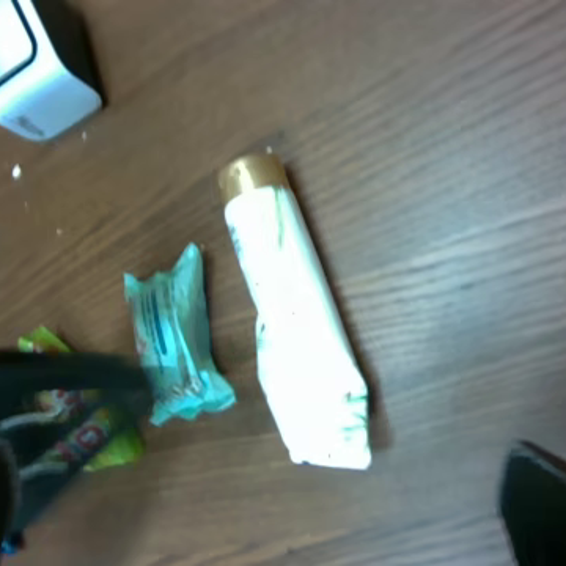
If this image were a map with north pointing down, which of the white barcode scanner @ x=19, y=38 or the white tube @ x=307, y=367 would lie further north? the white tube
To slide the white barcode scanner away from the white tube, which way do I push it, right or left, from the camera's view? left
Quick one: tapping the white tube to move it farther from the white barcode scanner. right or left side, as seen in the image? left
